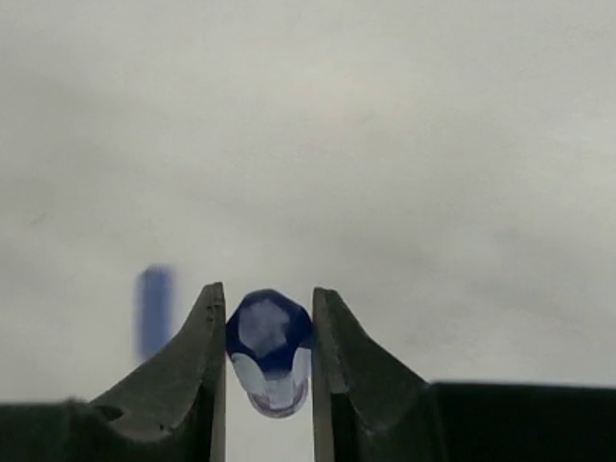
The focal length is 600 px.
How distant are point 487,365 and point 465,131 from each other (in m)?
0.125

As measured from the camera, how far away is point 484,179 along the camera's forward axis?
0.323 metres

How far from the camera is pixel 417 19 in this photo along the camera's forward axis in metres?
0.336

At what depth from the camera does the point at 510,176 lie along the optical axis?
31.9 cm

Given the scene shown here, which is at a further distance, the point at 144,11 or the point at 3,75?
the point at 3,75

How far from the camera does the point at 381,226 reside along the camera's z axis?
342mm

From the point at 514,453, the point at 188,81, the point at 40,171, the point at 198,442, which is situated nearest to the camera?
the point at 514,453

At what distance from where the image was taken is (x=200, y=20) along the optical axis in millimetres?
384

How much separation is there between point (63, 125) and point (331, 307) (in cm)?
35.9

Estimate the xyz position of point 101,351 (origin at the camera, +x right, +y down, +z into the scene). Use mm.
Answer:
(-143, 83, 410)

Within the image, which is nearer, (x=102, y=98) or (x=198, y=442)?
(x=198, y=442)

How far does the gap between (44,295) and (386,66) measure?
288mm

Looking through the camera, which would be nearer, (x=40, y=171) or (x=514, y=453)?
(x=514, y=453)

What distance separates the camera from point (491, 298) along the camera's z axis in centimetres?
32.2

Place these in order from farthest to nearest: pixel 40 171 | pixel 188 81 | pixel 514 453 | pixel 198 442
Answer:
pixel 40 171
pixel 188 81
pixel 198 442
pixel 514 453

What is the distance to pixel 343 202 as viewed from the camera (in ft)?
1.148

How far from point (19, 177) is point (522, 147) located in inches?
13.80

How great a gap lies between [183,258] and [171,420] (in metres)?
0.321

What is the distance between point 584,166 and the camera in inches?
12.07

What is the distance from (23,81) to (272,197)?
0.225 meters

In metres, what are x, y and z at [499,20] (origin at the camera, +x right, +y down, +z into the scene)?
(0.102, -0.112, 0.321)

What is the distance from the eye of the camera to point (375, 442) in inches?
2.47

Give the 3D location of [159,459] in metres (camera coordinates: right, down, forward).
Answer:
(-0.015, 0.023, 0.061)
